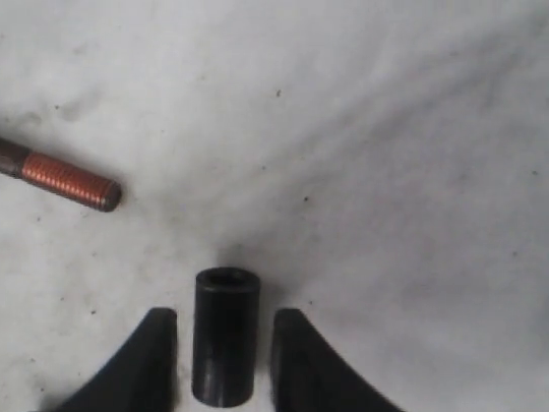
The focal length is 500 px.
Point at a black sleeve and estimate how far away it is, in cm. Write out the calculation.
Location: (225, 335)
Opposite edges: (222, 407), (228, 267)
Apparent size = sqrt((228 - 222)^2 + (407 - 267)^2) = 140 px
Real size: about 3.8 cm
Depth = focal length * real size / apparent size = 500 * 3.8 / 140 = 13.6 cm
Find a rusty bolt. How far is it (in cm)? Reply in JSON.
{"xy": [14, 167], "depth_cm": 14.5}
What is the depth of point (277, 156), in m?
0.14
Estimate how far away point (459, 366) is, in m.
0.14
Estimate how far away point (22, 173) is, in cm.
14.6
